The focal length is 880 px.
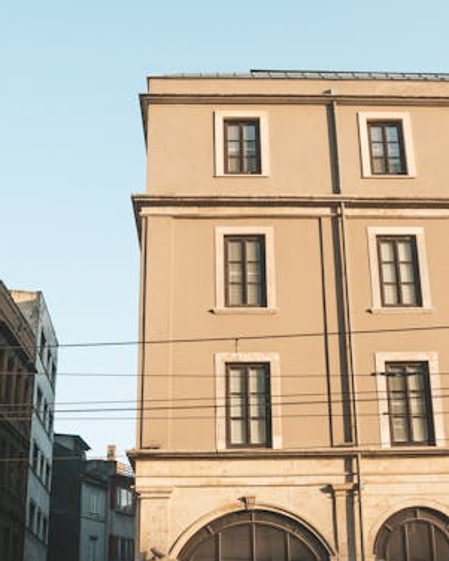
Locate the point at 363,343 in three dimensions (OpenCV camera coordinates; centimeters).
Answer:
(373, 170, 2368)

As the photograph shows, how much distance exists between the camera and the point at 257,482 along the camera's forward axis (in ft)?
72.3

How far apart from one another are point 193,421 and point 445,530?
6963mm

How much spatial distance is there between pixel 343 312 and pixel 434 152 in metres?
5.99

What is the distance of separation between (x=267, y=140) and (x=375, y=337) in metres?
6.80

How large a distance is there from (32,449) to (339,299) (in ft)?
73.7

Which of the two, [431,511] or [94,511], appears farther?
[94,511]

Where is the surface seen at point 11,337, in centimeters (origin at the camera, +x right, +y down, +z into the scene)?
(-879, 237, 3632)

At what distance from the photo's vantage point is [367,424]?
74.5ft

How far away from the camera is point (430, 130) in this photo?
26643 mm

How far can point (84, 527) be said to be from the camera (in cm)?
5257

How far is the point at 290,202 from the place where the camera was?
82.6ft

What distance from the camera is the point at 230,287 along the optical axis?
24.5 metres

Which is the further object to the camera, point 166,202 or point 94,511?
point 94,511

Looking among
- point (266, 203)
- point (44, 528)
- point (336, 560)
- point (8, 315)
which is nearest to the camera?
point (336, 560)

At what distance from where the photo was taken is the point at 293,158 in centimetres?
2617

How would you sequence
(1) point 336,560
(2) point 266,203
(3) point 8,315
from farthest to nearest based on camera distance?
(3) point 8,315
(2) point 266,203
(1) point 336,560

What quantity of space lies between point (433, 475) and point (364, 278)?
5710 mm

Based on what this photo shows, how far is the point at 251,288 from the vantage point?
2450 cm

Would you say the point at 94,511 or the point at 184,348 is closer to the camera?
the point at 184,348

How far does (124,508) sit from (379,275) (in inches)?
1495

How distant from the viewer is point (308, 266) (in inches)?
973

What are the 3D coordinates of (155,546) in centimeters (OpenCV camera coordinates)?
(-168, 651, 2124)
